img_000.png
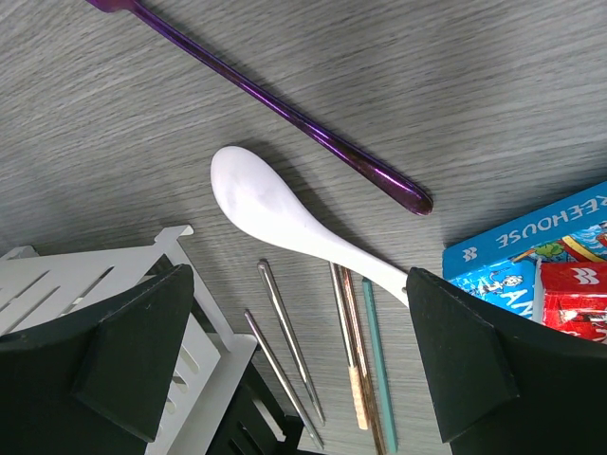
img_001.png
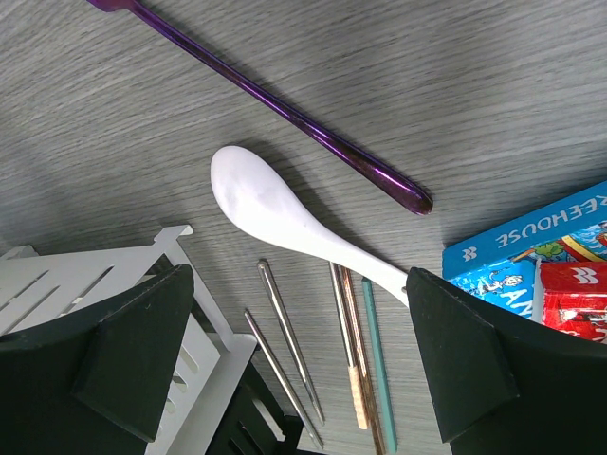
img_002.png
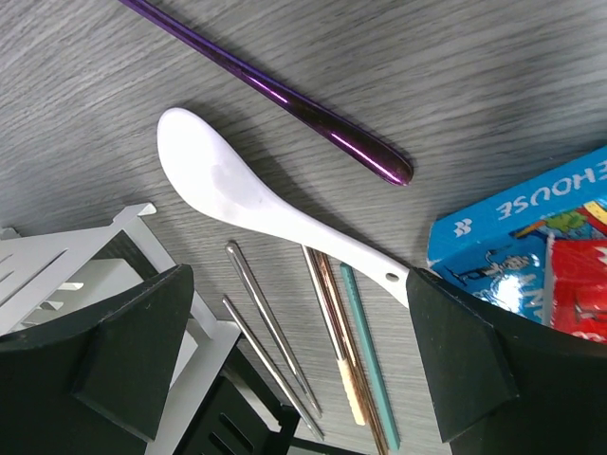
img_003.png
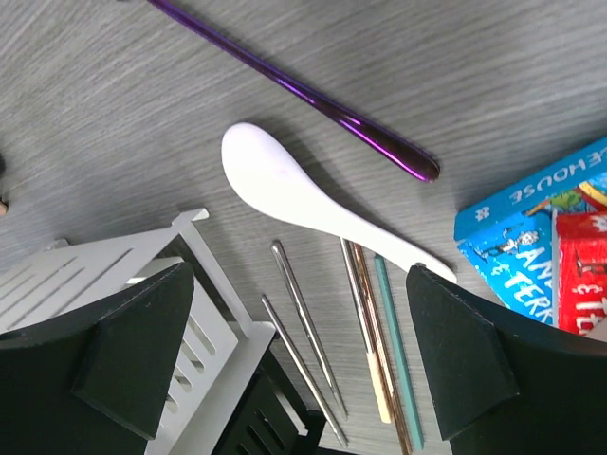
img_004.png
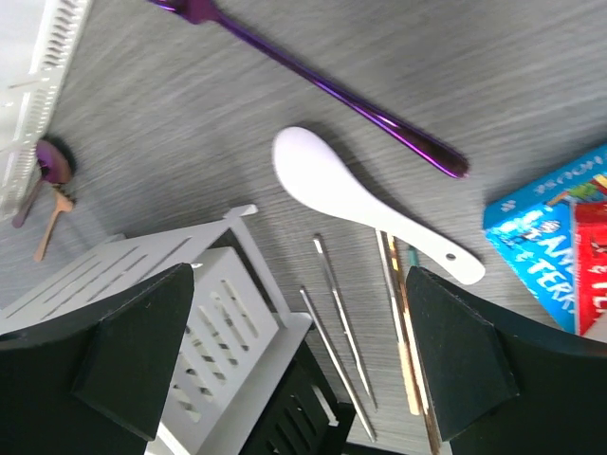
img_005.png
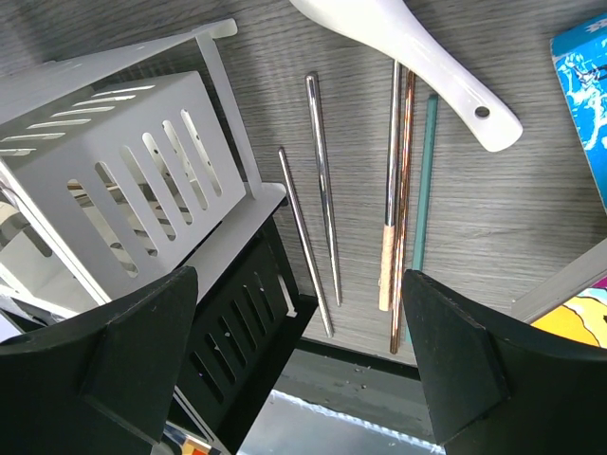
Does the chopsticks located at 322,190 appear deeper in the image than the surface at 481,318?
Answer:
Yes
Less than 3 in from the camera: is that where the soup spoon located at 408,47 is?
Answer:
No
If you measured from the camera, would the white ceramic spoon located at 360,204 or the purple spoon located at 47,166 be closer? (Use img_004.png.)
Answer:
Going with the white ceramic spoon.
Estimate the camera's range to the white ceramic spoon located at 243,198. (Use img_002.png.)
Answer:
It's 5.8 in away.
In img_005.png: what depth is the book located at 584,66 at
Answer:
Estimated at 4.7 in.
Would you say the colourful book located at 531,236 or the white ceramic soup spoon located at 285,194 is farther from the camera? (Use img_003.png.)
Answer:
The white ceramic soup spoon.
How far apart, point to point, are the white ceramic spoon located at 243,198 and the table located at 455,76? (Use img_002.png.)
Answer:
Around 3.4 in.
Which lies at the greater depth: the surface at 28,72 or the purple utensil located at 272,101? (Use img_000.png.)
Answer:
Probably the surface at 28,72.
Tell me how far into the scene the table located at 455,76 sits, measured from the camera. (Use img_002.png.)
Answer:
Approximately 4.2 in.
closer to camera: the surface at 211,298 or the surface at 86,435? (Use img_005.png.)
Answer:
Should be the surface at 86,435.
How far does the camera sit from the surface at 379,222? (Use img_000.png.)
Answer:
I'd estimate 7.0 in.
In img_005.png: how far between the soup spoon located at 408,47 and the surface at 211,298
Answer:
6.3 in or so.
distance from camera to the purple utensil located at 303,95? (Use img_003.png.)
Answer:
The purple utensil located at 303,95 sits about 6.3 in away.
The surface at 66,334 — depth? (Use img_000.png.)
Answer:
I'd estimate 3.0 in.
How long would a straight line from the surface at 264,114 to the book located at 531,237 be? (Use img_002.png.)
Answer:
Just about 3.8 in.
